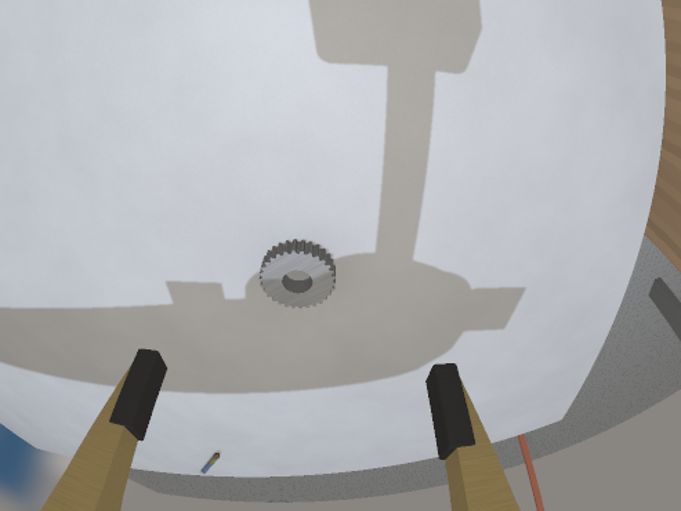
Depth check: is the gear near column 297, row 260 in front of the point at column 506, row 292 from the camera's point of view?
yes
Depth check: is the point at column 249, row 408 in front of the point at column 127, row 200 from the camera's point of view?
no
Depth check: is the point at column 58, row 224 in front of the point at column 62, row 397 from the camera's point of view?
yes
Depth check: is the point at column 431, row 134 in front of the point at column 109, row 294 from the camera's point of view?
yes
